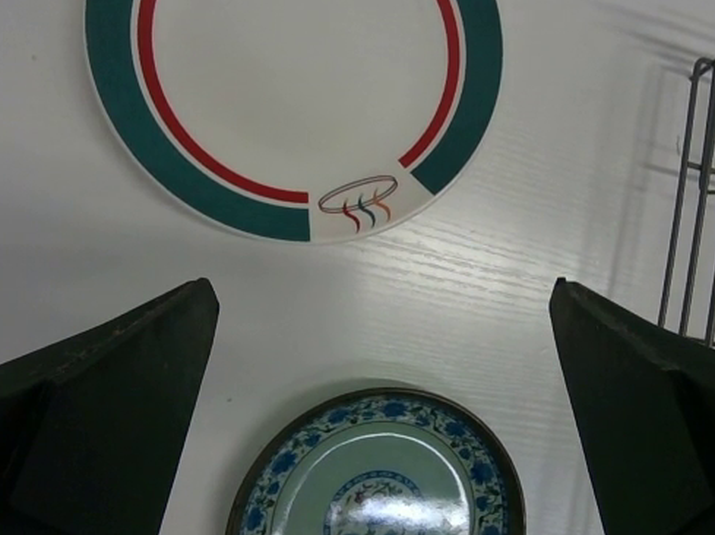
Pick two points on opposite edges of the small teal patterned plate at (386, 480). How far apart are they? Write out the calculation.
Real size: about 13.8 cm
Edge pixels: (244, 480), (516, 480)
Size in the image = 516 - 244 = 272 px
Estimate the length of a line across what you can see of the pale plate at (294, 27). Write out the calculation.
Real size: about 20.2 cm
Edge pixels: (88, 56), (500, 56)
Size in the image = 500 - 88 = 412 px
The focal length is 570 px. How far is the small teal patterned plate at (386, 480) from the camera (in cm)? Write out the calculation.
Depth = focal length * real size / size in the image = 570 * 13.8 / 272 = 28.9 cm
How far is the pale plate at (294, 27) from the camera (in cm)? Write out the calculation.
Depth = focal length * real size / size in the image = 570 * 20.2 / 412 = 27.9 cm
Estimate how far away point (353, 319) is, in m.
0.29
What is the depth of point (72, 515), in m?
0.09
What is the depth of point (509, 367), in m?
0.31
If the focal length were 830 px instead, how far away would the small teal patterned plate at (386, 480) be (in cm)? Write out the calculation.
Depth = focal length * real size / size in the image = 830 * 13.8 / 272 = 42.1 cm
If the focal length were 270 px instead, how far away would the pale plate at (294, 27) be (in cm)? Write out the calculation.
Depth = focal length * real size / size in the image = 270 * 20.2 / 412 = 13.2 cm
